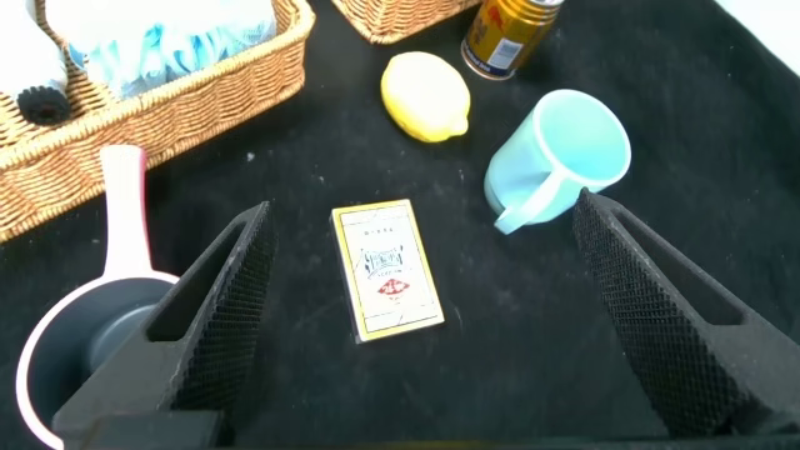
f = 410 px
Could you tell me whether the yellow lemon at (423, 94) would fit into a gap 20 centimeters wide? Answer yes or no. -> yes
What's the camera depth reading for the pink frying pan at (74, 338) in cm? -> The depth is 21.8 centimeters.
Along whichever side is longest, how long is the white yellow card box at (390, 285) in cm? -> Looks like 9.5 centimeters.
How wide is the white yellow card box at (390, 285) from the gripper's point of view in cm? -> roughly 6.1 centimeters
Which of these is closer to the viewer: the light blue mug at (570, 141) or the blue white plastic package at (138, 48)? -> I'd say the blue white plastic package.
